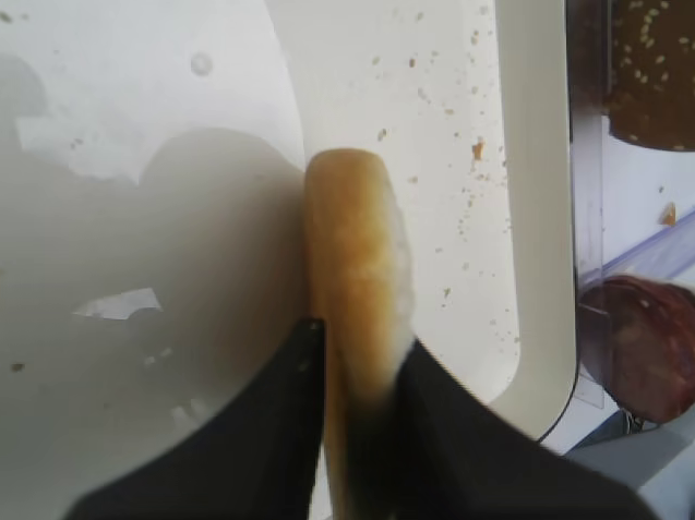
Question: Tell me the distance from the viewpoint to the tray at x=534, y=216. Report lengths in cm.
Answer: Roughly 22.0 cm.

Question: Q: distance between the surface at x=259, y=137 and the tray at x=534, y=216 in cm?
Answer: Roughly 12.3 cm.

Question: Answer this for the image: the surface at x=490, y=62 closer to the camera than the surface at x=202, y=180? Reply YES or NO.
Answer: NO.

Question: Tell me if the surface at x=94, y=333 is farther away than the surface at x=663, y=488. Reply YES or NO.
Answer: NO.

